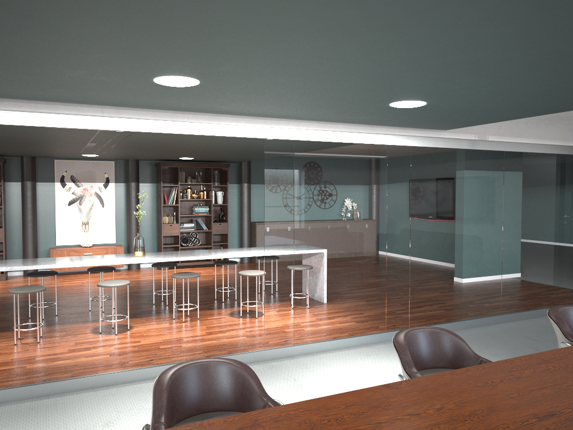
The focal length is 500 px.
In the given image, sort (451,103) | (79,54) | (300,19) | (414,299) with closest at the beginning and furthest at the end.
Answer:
(300,19) → (79,54) → (451,103) → (414,299)

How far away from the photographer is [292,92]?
2995mm

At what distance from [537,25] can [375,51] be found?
2.04 feet

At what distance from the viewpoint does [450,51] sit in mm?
2136

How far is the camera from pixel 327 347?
4.46 metres

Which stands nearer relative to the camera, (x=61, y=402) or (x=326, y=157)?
(x=61, y=402)

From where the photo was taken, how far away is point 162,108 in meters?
3.60

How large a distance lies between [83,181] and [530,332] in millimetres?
7472

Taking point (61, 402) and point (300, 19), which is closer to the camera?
point (300, 19)

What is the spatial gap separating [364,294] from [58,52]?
3.35 metres

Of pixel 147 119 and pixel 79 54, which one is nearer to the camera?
pixel 79 54

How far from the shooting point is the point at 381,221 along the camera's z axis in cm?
469

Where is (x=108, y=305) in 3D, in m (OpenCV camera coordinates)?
(-2.25, 1.15, 6.25)

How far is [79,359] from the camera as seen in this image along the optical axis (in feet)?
13.9

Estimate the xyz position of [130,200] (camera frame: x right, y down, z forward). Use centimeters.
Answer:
(-286, -26, 910)

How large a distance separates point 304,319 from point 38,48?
10.0 ft

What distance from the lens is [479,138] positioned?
507 centimetres

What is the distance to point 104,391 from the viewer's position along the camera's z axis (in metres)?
3.56

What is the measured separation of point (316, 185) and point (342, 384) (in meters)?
1.67

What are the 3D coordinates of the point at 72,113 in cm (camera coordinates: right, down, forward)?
(-148, -70, 343)

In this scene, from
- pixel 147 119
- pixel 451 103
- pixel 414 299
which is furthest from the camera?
pixel 414 299

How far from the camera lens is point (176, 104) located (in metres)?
3.42

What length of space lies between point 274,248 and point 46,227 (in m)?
6.10
